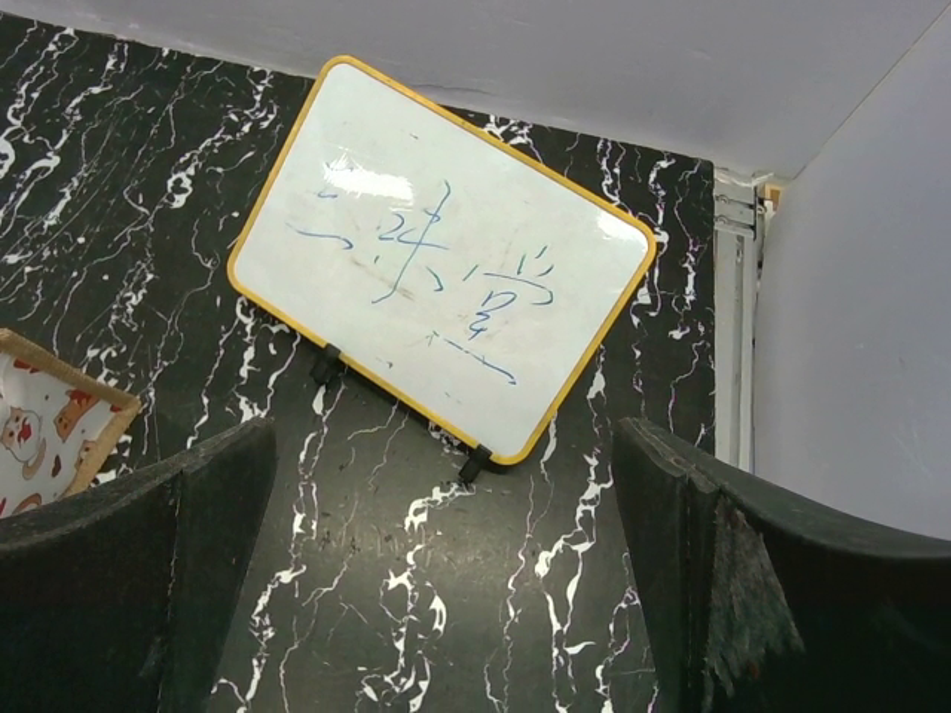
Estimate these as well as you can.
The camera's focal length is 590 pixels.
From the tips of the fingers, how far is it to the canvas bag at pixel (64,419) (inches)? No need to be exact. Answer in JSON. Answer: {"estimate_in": 15}
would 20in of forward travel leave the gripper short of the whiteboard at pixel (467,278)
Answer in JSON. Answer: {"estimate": false}
